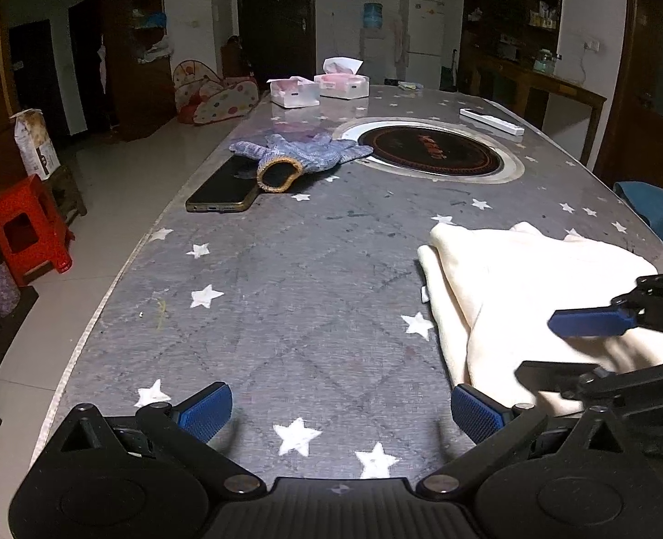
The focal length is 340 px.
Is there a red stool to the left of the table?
Yes, a red stool stands on the floor to the left of the table.
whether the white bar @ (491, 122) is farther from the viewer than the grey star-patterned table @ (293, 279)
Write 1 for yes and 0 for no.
1
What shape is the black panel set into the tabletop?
Round
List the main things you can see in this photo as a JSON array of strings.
["table with a grey star-patterned cover", "cream folded cloth", "phone", "crumpled grey-blue fabric item", "round black hotplate", "tissue boxes", "white bar-shaped object", "red stool", "black gripper"]
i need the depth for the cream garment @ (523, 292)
It's 208 mm away.
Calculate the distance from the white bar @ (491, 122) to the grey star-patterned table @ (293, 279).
Just about 630 mm.
